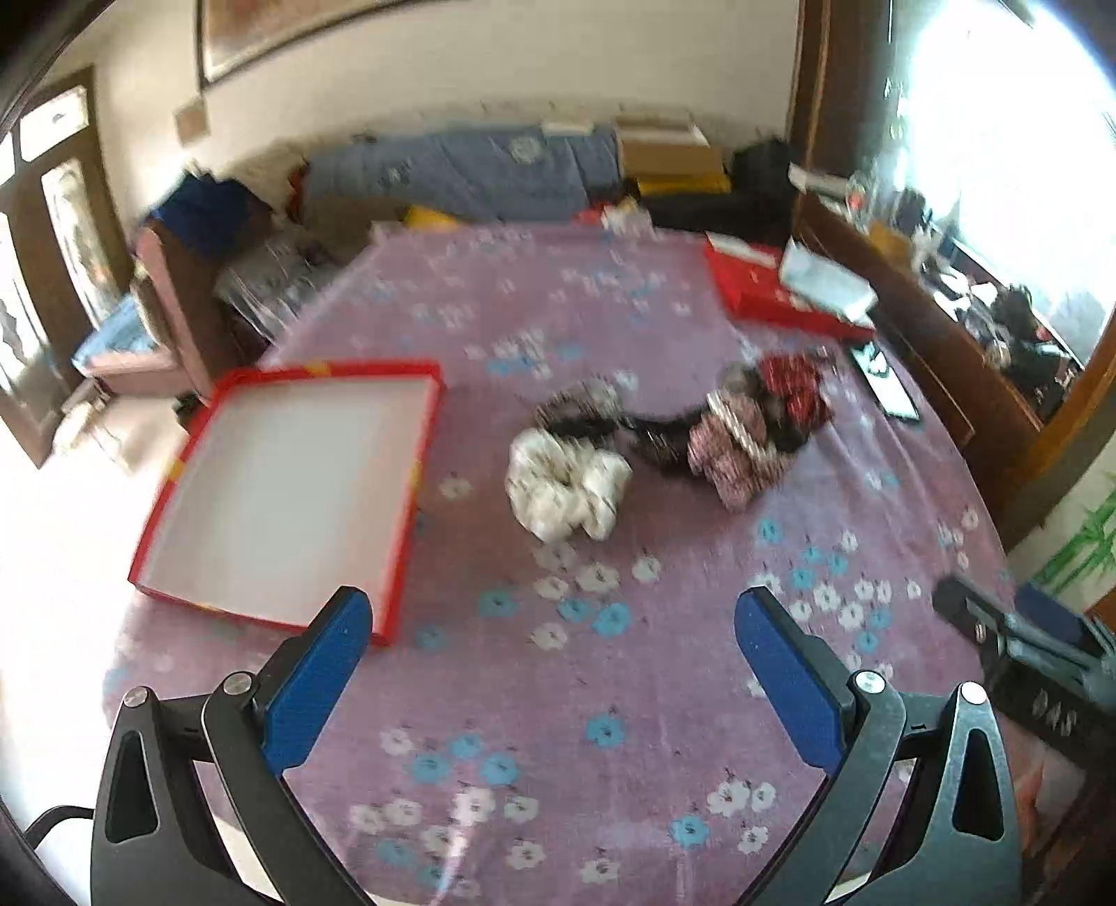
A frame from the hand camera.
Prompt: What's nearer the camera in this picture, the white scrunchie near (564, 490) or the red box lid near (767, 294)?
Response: The white scrunchie.

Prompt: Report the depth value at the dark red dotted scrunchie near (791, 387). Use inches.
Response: 12.2 inches.

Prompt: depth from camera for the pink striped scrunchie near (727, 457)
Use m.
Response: 0.298 metres.

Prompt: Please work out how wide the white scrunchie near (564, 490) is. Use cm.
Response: 8.5 centimetres.

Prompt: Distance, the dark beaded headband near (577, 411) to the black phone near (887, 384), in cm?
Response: 42.6 centimetres.

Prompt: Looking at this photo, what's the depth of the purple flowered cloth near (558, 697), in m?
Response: 0.231 metres.

